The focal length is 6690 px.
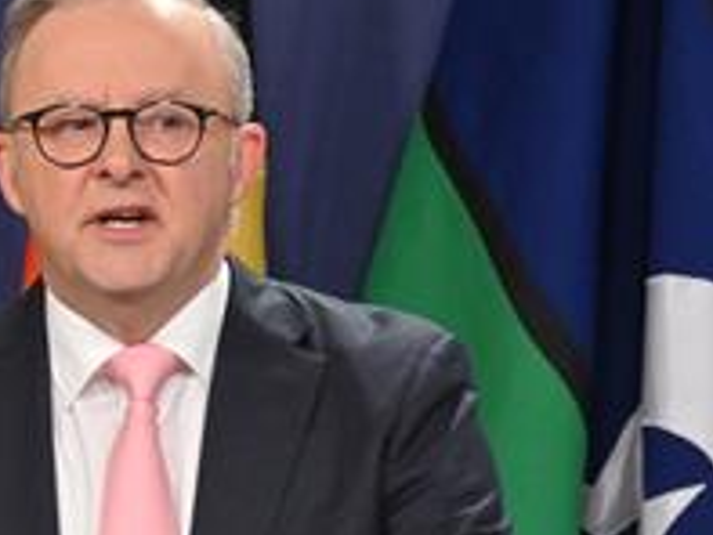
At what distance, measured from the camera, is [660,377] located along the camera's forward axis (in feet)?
25.3

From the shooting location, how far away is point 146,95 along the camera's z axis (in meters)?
6.11

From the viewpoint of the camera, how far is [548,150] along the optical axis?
7.83 metres

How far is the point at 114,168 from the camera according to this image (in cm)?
605

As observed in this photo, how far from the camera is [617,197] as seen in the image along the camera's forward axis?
7.94 meters

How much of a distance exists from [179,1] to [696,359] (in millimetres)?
1629

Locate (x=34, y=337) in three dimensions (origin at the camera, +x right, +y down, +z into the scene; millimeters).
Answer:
(-296, 65, 6149)

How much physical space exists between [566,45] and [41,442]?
191 cm

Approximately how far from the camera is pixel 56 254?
20.1 ft

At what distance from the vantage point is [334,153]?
329 inches

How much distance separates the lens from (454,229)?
788 cm

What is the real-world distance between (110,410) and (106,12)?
1.22 ft

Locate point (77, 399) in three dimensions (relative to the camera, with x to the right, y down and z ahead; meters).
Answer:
(-0.25, 0.12, 6.10)

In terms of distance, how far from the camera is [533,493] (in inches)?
302

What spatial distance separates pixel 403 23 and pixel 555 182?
65 centimetres

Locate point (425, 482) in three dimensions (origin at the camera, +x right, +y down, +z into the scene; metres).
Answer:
(0.06, 0.19, 5.97)
